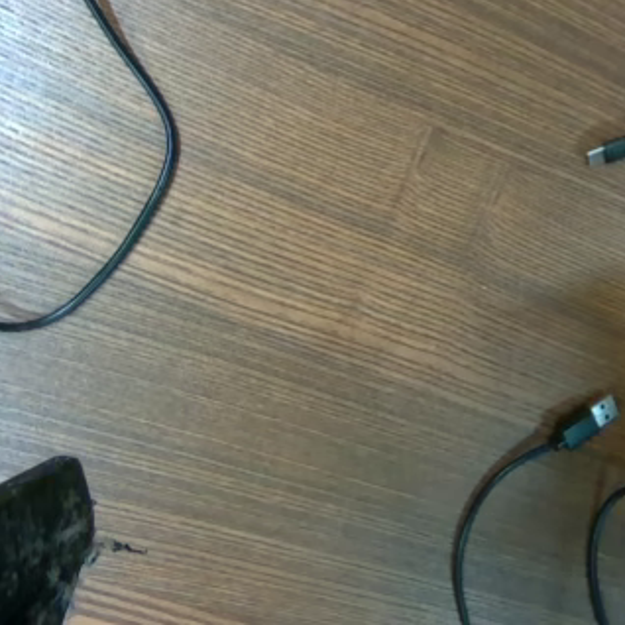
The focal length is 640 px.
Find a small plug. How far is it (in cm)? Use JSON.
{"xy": [590, 419], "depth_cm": 28.1}
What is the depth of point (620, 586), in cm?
30.3
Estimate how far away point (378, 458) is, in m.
0.269
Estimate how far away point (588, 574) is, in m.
0.298
